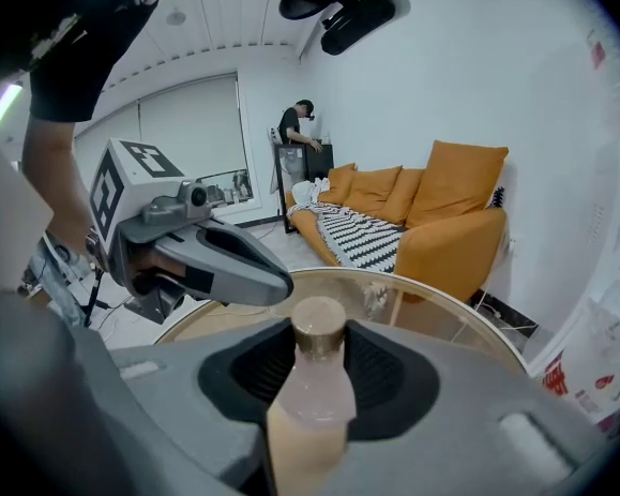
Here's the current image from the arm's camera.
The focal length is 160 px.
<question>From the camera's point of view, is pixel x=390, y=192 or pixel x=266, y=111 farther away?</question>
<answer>pixel x=266, y=111</answer>
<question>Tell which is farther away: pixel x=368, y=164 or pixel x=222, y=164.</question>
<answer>pixel x=222, y=164</answer>
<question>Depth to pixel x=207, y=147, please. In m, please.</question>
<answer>2.22</answer>
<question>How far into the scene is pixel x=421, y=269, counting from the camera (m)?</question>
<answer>0.32</answer>
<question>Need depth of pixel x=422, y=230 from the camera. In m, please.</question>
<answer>0.33</answer>
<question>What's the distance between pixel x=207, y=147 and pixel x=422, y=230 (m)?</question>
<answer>3.22</answer>
